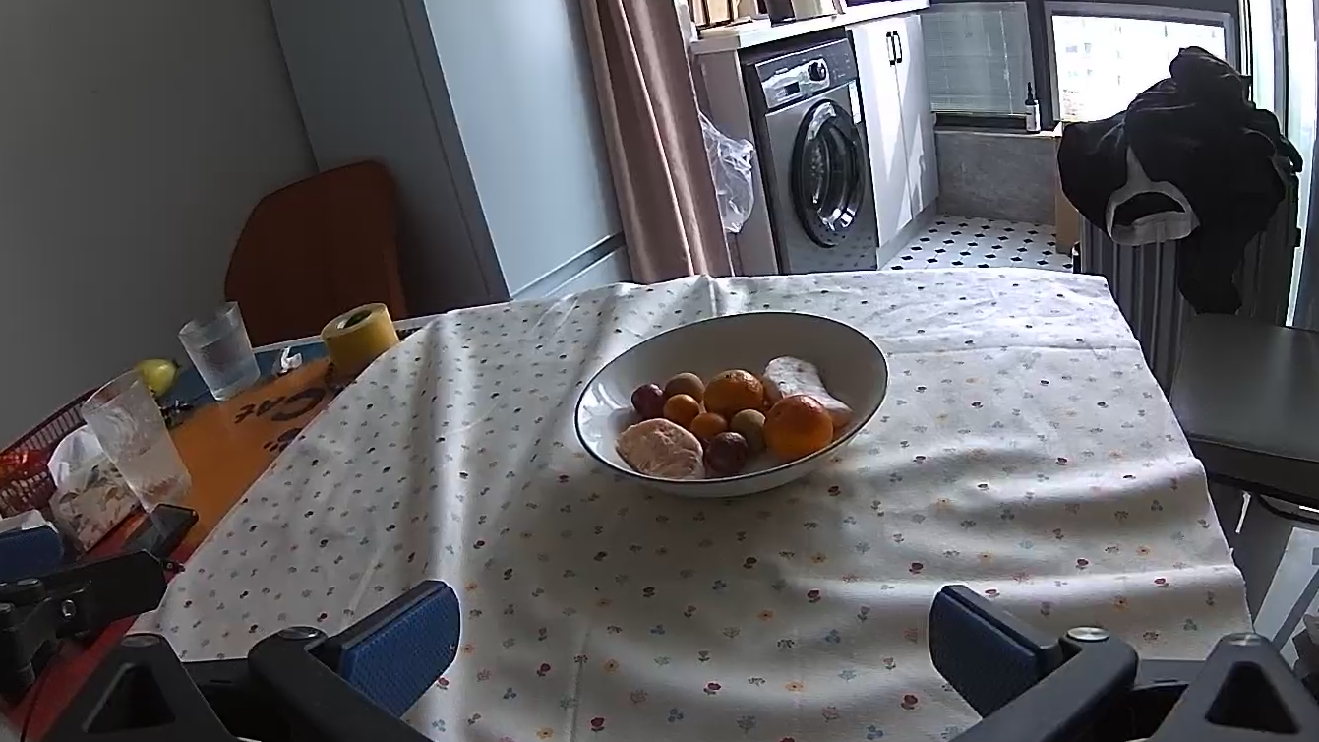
Would the yellow tape roll take up less of the picture if it were relocated to the large orange located at (x=798, y=426)'s position?
no
If the large orange located at (x=798, y=426) and the yellow tape roll swapped places, which way would the yellow tape roll have to move across the image, left or right?
right
If the robot pushed the yellow tape roll sideways toward the large orange located at (x=798, y=426), would it push to the left or right, as seen by the camera?
right
If two balls were rolled at equal speed straight from the camera, one to the large orange located at (x=798, y=426) and one to the yellow tape roll, which object would be hit first, the large orange located at (x=798, y=426) or the yellow tape roll?
the large orange
